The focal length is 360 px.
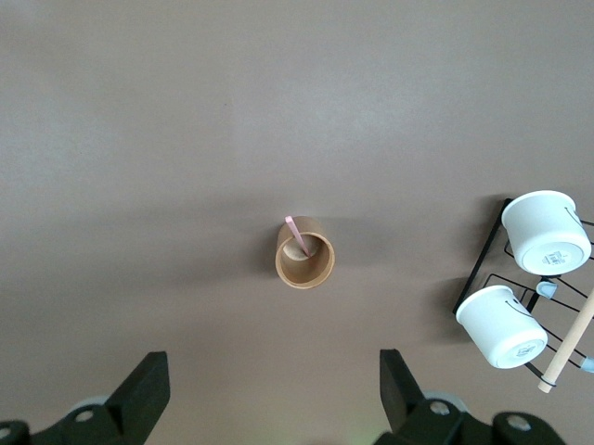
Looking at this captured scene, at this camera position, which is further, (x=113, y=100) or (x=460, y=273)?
(x=460, y=273)

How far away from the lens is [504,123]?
57.6 centimetres

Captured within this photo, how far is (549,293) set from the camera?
0.481 meters

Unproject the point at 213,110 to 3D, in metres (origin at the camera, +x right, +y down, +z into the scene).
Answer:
(-0.133, -0.177, 0.560)

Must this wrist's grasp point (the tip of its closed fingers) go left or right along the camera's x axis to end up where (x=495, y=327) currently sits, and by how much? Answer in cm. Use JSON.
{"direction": "right", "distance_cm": 28.2}

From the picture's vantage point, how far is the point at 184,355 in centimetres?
64.3

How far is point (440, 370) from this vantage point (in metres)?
0.664

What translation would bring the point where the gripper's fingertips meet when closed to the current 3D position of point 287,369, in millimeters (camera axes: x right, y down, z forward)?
(-11, 207, 491)

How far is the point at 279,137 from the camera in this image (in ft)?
1.874

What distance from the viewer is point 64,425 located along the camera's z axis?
3.95 inches

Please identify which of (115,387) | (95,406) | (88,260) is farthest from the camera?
(115,387)

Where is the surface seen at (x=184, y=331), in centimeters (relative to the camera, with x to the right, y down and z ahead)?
(-20.4, 19.1, 63.4)

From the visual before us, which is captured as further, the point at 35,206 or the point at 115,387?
the point at 115,387

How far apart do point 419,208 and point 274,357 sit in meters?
0.368

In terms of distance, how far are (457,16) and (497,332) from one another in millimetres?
469

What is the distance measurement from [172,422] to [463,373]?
1.821 ft

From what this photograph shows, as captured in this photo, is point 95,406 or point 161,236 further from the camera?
point 161,236

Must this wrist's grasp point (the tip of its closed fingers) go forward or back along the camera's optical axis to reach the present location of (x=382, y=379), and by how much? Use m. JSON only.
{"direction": "back", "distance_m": 0.019}

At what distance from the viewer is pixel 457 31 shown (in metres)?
0.546

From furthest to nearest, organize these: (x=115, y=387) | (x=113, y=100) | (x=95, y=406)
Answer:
(x=115, y=387) > (x=113, y=100) > (x=95, y=406)

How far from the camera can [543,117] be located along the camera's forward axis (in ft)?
1.885

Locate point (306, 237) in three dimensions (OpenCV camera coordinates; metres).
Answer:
(0.012, 0.022, 0.566)

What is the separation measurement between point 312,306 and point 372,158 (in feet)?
0.899

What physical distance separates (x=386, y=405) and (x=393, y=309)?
0.526 metres

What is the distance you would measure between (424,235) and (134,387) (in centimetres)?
56.2

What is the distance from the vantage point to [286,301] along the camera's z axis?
2.061ft

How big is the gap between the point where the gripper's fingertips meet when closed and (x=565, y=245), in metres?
0.456
